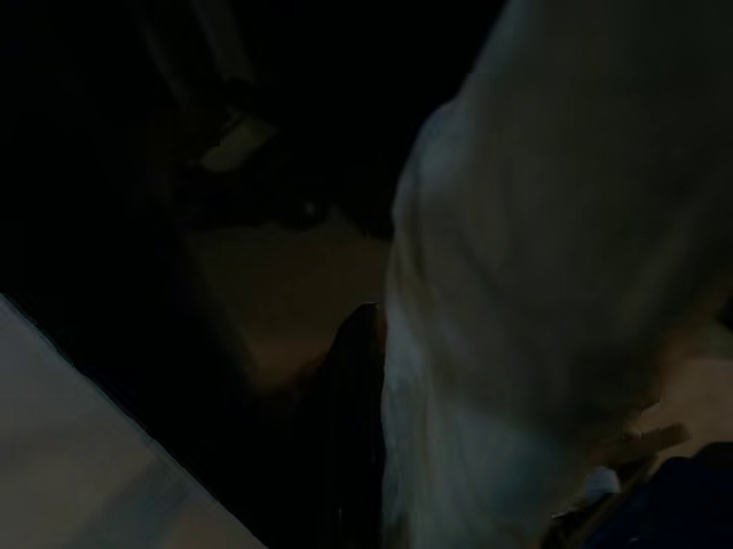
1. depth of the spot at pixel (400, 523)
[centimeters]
7 centimeters
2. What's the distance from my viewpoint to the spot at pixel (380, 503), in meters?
0.07 meters
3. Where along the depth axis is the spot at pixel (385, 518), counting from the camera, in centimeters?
7 centimeters
